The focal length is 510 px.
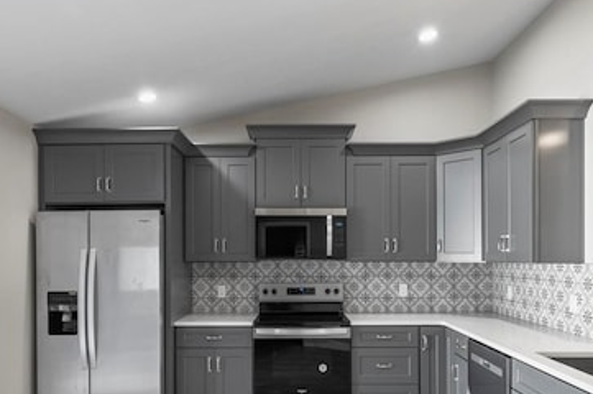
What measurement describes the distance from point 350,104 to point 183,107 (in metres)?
1.55

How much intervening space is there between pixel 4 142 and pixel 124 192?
877mm

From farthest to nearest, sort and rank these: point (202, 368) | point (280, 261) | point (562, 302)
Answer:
point (280, 261)
point (202, 368)
point (562, 302)

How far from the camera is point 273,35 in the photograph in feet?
10.8

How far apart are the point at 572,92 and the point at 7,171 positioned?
3859mm

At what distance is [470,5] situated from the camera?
11.2 feet

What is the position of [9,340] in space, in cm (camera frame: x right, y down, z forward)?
(-204, 103, 352)

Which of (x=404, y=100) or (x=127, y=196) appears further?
(x=404, y=100)

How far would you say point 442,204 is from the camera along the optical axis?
4413 millimetres

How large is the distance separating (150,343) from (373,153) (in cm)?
249

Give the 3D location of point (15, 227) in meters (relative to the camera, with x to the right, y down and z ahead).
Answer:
(-2.05, 0.23, 3.71)

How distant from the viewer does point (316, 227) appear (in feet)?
14.4

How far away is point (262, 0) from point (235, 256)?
231 cm

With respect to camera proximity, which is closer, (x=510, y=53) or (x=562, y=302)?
(x=562, y=302)

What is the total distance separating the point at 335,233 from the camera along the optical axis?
4.38 meters

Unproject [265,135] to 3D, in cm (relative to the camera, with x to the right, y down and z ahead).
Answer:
(-27, -52, 447)

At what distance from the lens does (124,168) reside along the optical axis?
13.3ft

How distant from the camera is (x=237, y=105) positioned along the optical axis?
4591mm

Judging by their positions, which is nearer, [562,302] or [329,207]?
[562,302]

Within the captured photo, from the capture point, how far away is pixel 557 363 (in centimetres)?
242

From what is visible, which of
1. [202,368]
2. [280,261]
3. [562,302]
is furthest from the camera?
[280,261]

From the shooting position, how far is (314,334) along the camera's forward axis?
4008mm

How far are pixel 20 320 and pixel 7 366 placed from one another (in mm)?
341
